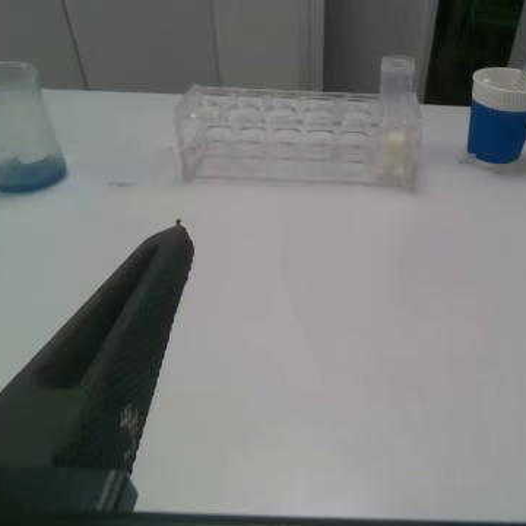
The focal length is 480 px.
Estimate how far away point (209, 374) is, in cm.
30.1
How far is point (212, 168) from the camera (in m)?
0.487
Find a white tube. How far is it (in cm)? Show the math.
Position in the image: (396, 124)
Endpoints: (392, 177), (398, 56)
Size in the image = √((398 − 392)² + (177 − 56)²) = 121 px
True size ≈ 11.2 cm
Distance = focal length × true size / size in the image = 480 × 11.2 / 121 = 44.4 cm
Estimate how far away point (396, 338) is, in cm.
32.8
